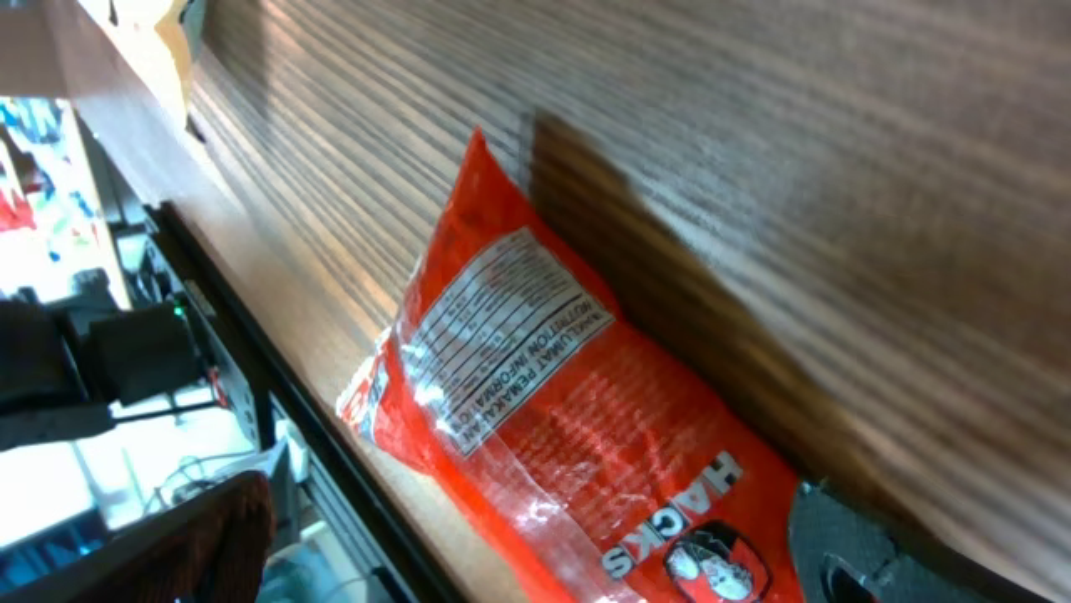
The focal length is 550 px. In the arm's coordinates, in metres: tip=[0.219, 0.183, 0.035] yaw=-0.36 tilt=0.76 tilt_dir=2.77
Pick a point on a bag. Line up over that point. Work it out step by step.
Bag: at (553, 419)
Spot straight below the gripper: (590, 453)
Offset right in the image: about -0.009 m
Offset up in the image: about 0.004 m
Image right, in the arm's axes = (cos(yaw), sin(yaw)) = (cos(-0.36), sin(-0.36)) = (0.936, -0.352)
Image up, in the arm's axes = (-sin(yaw), cos(yaw)) = (0.352, 0.936)
Move = offset right * image right + offset up * image up = -0.009 * (0.936, -0.352) + 0.004 * (0.352, 0.936) = (-0.007, 0.007) m
Target = tip + move = (0.219, 0.183) + (-0.007, 0.007) = (0.212, 0.190) m
Distance to move = sqrt((-0.007)^2 + 0.007^2) = 0.010 m
Lined up before moving (within 0.02 m)? 0.010 < 0.02, so yes
